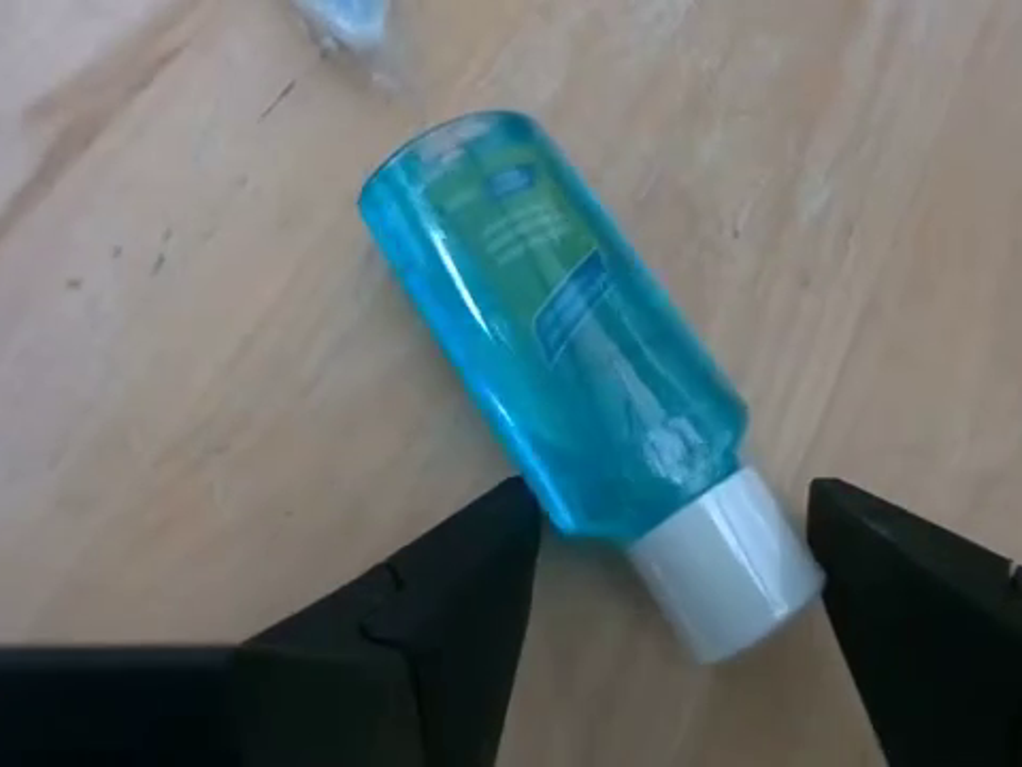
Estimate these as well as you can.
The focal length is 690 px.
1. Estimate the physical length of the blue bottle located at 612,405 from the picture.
About 90mm
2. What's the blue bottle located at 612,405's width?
About 33mm
